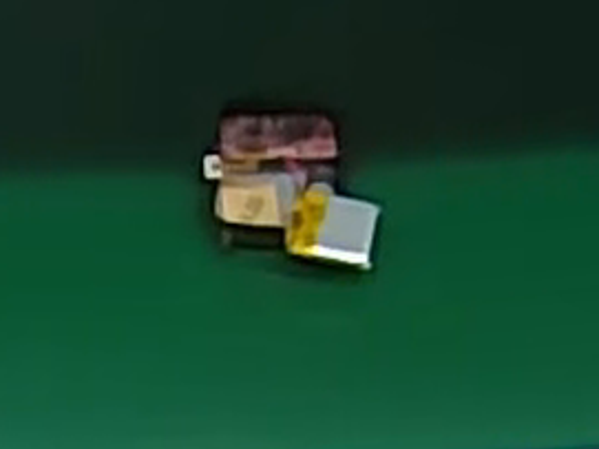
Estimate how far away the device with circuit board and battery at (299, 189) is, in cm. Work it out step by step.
Endpoints: (210, 205), (379, 205)
True span ≈ 4.4 cm
Apparent span = 379 - 210 = 169 px
Focal length ≈ 1710 px
Distance = focal length · true span / apparent span = 1710 · 4.4 / 169 = 44.5 cm
